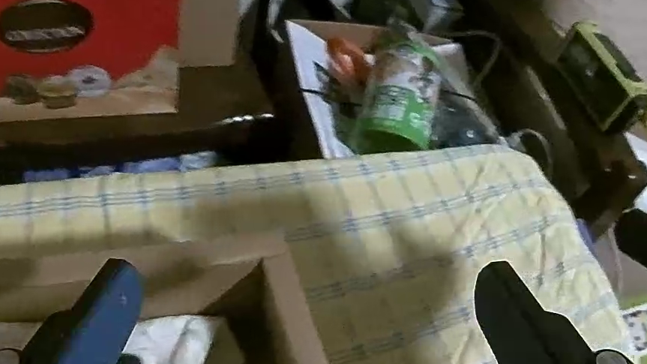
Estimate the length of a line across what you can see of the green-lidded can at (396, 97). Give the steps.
True span: about 9.3 cm
Edges: (366, 91), (436, 105)
Span in pixels = sqrt((436 - 366)^2 + (105 - 91)^2) = 71 px
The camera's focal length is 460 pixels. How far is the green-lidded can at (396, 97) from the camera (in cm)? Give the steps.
Depth = focal length * true span / span in pixels = 460 * 9.3 / 71 = 60.3 cm
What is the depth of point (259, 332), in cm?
24.7
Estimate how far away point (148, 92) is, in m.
0.578
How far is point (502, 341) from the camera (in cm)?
8.7
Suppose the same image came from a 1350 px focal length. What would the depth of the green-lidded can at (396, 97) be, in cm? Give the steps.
Depth = focal length * true span / span in pixels = 1350 * 9.3 / 71 = 176.8 cm
